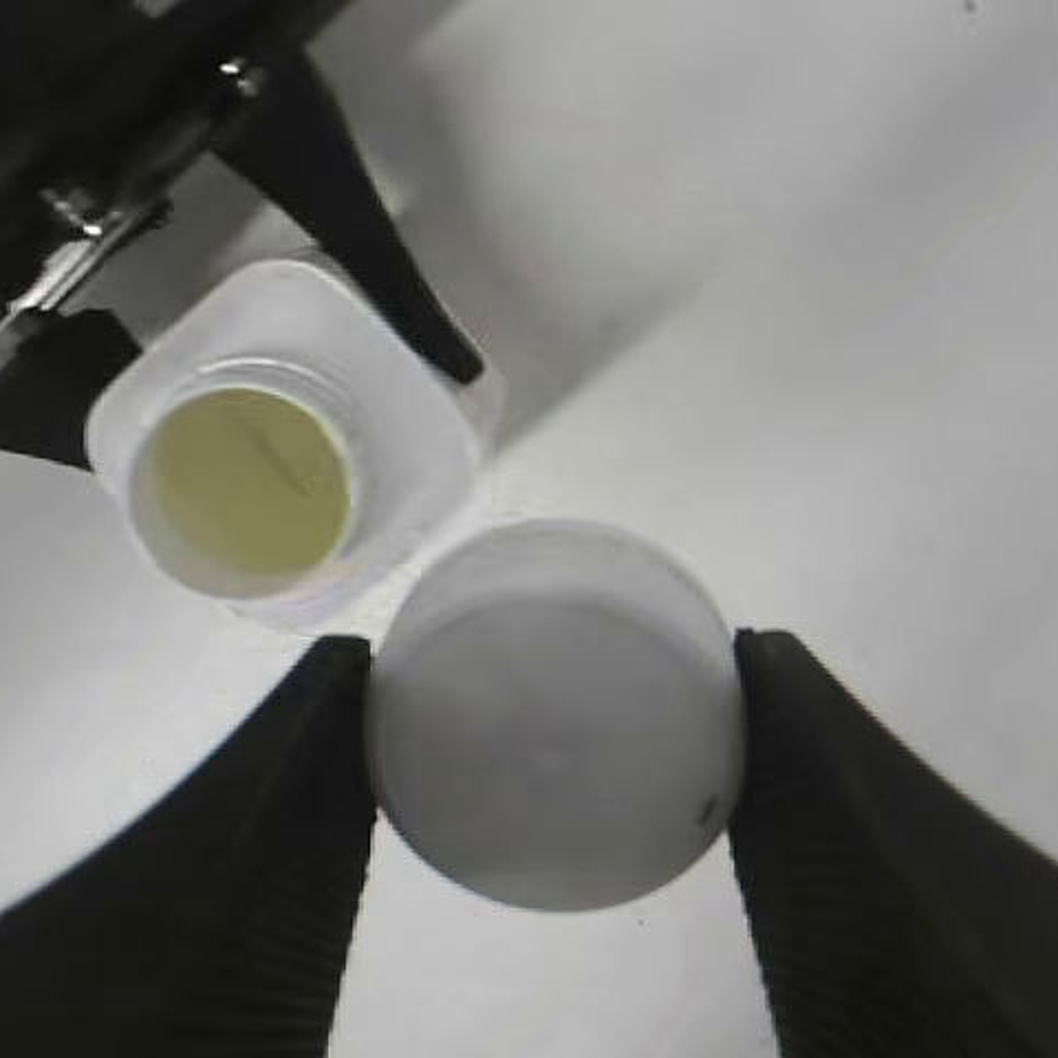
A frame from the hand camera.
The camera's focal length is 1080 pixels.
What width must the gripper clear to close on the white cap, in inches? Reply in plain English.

To fit around the white cap, the fingers should spread 1.5 in.

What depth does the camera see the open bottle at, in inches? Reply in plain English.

The range from the camera to the open bottle is 6.4 in.

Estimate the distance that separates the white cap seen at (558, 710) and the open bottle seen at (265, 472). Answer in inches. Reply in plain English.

The distance separating the white cap and the open bottle is roughly 3.0 in.

